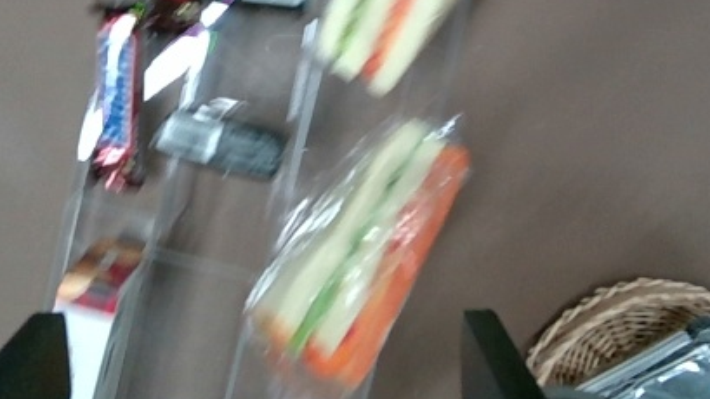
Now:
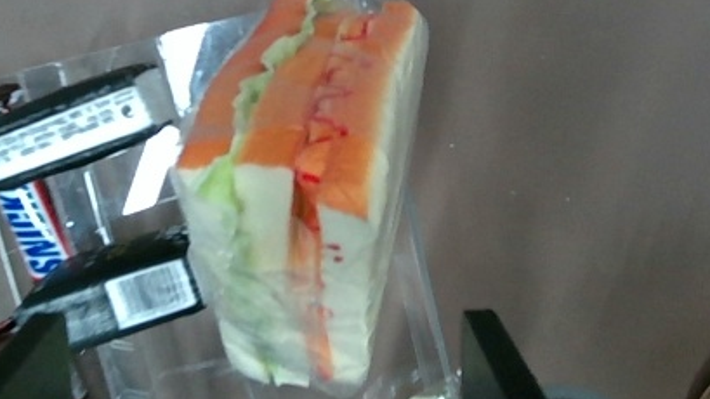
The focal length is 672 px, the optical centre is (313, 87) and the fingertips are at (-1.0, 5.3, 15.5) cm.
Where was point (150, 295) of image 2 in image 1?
out of view
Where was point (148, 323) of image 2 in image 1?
[262, 5]
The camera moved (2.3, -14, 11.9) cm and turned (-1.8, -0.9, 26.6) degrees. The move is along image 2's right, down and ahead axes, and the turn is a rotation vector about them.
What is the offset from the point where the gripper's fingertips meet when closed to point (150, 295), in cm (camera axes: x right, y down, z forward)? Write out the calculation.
Match in image 1: out of view, so can't triangulate
Depth ≈ 26.4 cm
Right of the camera = (x - centre x) · depth / focal length = (150 - 313) · 26.4 / 672 = -6.4 cm
Down from the camera = (y - centre y) · depth / focal length = (295 - 87) · 26.4 / 672 = 8.2 cm
Offset = (right, down, depth) - fingertips = (-6.4, 8.2, 26.4) - (-1.0, 5.3, 15.5) = (-5.4, 2.9, 10.9) cm
If I closed now, would that point be between the fingertips? no
